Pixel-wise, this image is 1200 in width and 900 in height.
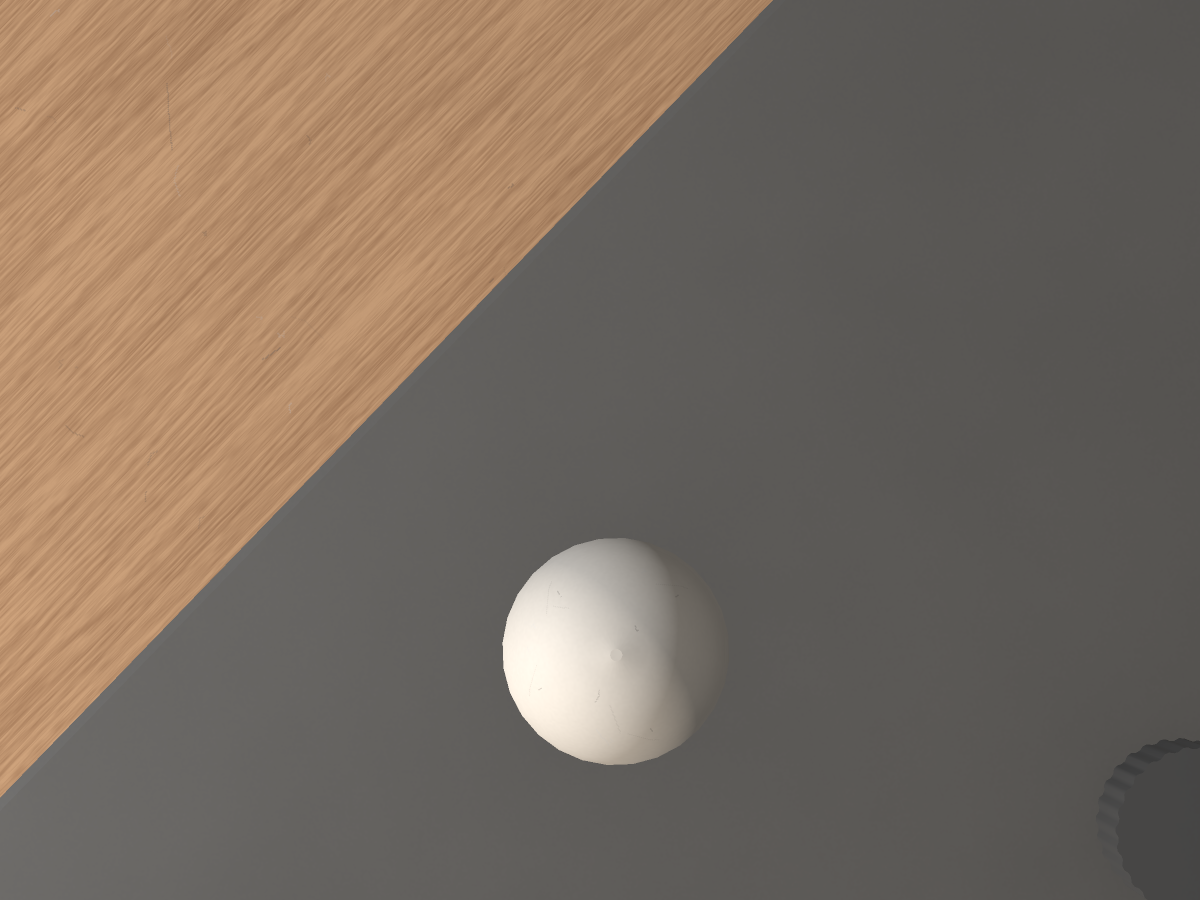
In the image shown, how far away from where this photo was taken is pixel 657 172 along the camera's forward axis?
0.61 meters

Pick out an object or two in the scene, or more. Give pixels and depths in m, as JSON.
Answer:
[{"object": "ball", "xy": [615, 651], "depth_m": 0.561}]

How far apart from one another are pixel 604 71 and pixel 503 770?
32.54 inches

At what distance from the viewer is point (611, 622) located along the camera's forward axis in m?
0.56

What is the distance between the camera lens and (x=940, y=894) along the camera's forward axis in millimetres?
602

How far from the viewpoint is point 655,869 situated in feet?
1.98

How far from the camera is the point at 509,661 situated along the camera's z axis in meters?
0.57

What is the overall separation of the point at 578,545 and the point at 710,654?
1.30 inches

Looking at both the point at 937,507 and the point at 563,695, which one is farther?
the point at 937,507

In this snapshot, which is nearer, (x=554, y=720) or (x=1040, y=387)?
(x=554, y=720)

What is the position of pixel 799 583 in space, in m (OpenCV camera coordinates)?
(0.039, 0.026, 0.604)

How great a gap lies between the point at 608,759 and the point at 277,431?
83.3cm

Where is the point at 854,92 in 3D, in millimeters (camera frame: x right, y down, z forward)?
(50, -70, 607)

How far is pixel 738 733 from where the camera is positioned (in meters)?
0.60

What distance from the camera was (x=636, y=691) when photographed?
56.2 cm

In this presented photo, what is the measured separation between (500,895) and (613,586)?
75mm

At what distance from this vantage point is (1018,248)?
0.61 metres
